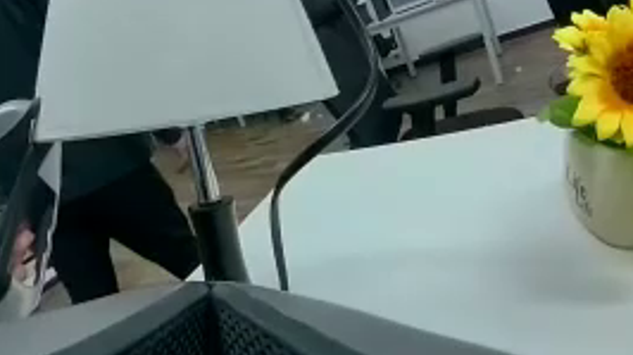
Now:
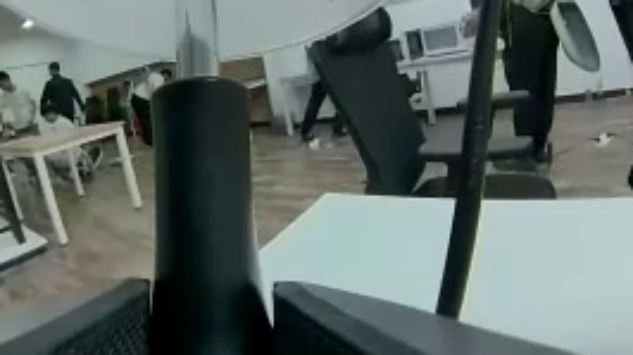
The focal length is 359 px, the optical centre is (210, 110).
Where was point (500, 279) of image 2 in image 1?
[432, 194]
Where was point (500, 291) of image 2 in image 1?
[431, 203]
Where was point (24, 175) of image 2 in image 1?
hidden
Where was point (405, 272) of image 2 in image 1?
[361, 203]
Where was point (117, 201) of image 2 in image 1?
hidden
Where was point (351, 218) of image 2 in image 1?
[321, 172]
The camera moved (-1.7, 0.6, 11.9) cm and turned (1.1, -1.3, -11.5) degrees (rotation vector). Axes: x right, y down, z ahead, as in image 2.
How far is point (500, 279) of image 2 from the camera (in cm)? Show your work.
In image 1: (432, 194)
Lens distortion: too large to triangulate
Depth by eye ≈ 25.9 cm
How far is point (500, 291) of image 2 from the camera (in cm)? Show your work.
In image 1: (431, 203)
Lens distortion: too large to triangulate
Depth by eye ≈ 24.4 cm
